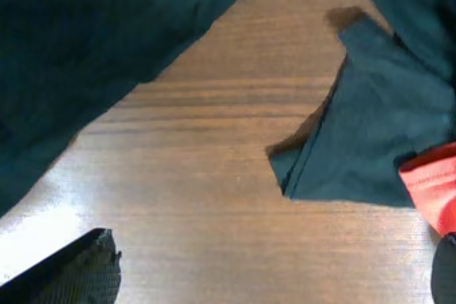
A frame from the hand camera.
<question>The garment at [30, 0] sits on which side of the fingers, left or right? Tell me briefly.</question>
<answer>Looks like left.</answer>
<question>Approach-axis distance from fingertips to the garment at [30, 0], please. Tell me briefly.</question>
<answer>234 mm ahead.</answer>
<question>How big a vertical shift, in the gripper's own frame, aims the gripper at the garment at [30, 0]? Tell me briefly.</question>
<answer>5 mm up.</answer>
